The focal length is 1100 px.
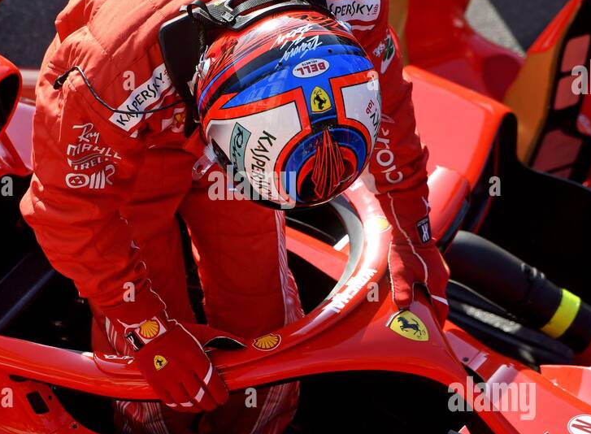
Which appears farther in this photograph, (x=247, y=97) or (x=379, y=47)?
(x=379, y=47)

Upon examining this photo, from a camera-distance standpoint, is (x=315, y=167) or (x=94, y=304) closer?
(x=315, y=167)

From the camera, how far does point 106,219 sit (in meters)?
2.67

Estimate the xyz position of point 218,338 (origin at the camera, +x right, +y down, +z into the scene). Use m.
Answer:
(-0.20, 0.32, 2.90)

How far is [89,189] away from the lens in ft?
8.58

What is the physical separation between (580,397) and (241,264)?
1.11m

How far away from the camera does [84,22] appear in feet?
8.71

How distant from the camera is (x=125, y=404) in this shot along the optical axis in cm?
311

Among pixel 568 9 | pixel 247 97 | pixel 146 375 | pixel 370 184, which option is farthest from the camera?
pixel 568 9

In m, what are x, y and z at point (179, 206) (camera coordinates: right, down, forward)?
(-0.33, -0.03, 3.09)

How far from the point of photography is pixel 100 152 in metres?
2.60

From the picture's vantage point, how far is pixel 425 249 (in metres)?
3.12

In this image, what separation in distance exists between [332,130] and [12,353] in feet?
3.80

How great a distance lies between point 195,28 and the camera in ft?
8.07

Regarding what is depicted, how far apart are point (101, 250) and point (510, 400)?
1263 mm

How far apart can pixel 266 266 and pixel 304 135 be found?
848 mm

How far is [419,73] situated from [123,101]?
1.87 metres

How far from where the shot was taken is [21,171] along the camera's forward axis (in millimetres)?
3367

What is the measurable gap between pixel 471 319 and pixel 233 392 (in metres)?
1.00

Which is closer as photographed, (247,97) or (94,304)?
(247,97)

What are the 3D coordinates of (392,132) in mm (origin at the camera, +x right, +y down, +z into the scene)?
(260, -229, 2977)

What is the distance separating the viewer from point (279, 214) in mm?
3137

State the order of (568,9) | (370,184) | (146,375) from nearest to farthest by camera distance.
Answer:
(146,375)
(370,184)
(568,9)
